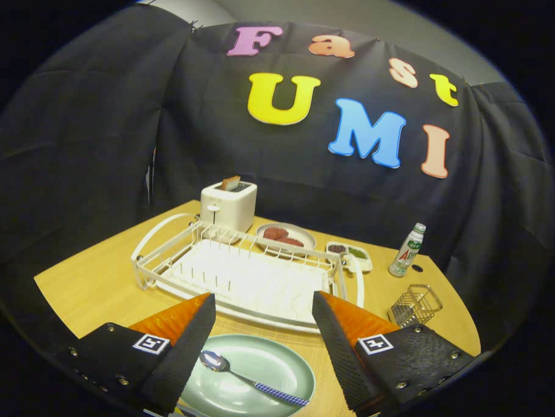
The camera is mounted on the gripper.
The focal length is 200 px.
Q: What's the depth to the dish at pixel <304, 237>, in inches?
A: Its depth is about 27.8 in.
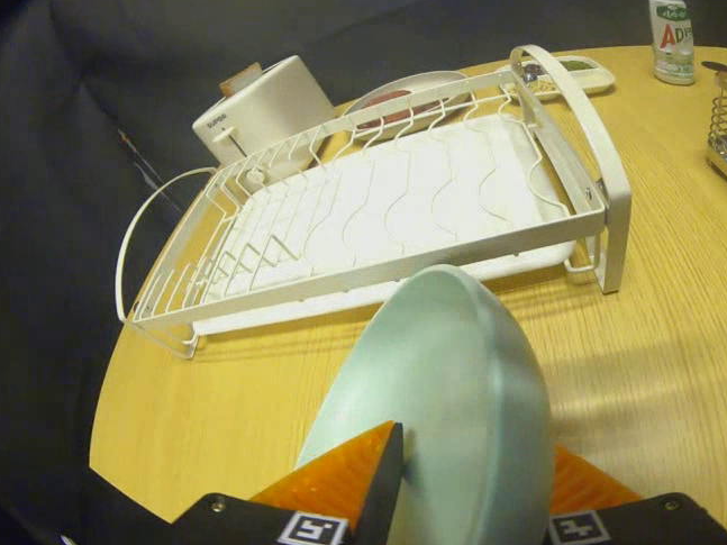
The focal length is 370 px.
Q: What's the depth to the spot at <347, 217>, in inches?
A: Its depth is about 15.0 in.
